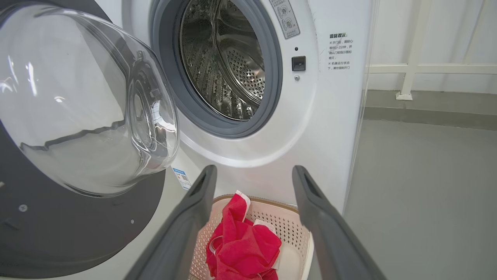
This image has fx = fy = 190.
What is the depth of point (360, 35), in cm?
25.1
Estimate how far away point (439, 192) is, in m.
0.628
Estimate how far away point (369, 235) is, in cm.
55.5
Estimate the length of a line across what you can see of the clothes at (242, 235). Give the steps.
True size ≈ 19.1 cm
Endpoints: (211, 235), (276, 235)
Size in pixels = 276 - 211 = 65 px
